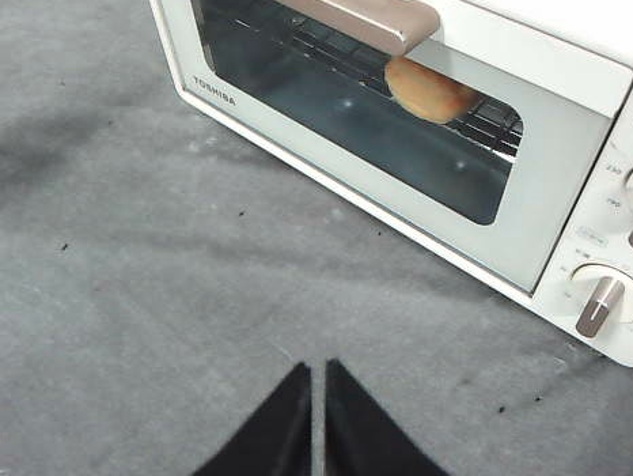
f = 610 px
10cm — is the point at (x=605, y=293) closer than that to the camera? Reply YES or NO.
NO
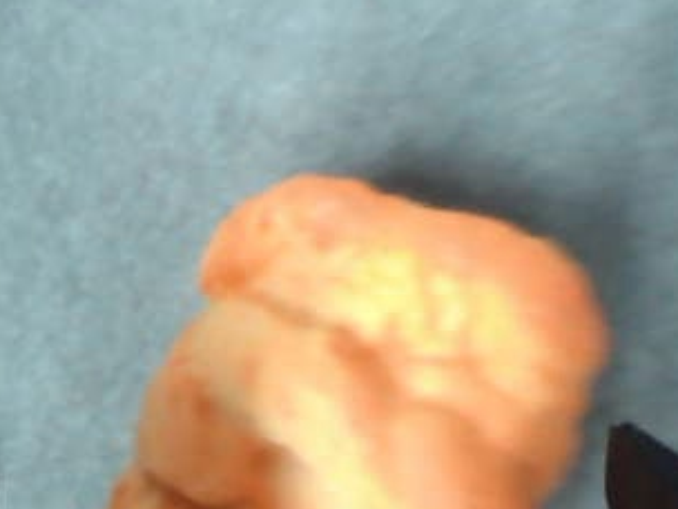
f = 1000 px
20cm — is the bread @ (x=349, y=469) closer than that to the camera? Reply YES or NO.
YES
